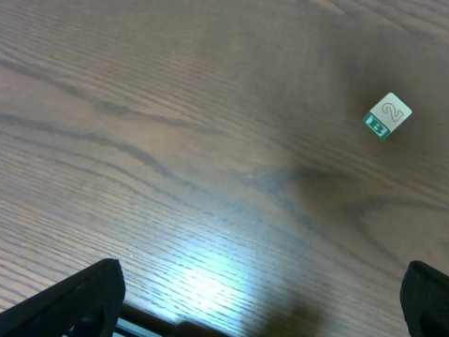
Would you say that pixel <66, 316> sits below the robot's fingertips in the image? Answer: yes
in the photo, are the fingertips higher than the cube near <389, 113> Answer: no
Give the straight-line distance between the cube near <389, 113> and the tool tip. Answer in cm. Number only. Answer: 25.4
